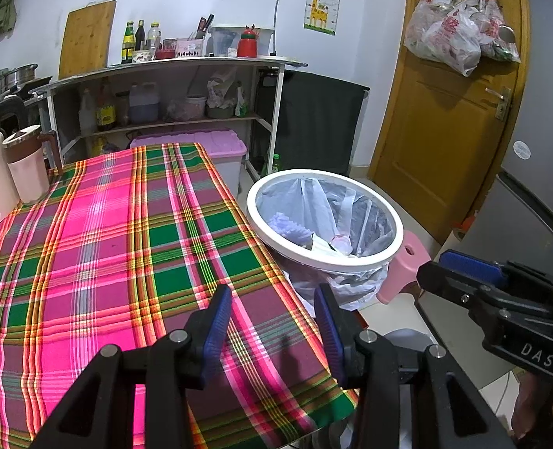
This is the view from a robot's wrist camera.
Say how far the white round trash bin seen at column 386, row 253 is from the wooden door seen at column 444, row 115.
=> 1.253 m
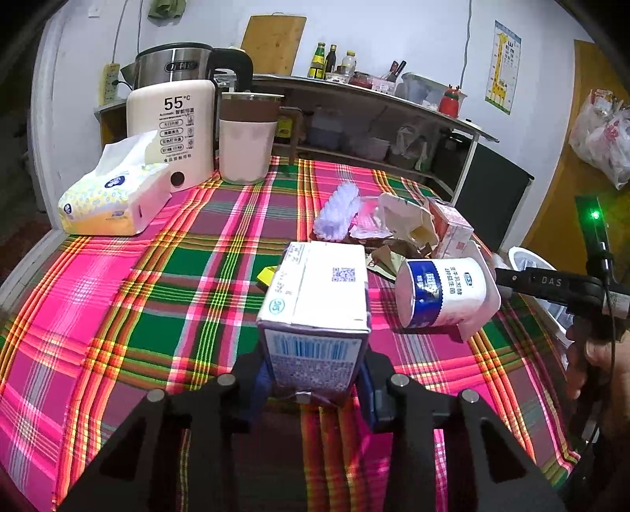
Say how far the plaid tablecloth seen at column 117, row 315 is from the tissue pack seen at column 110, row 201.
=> 0.120 m
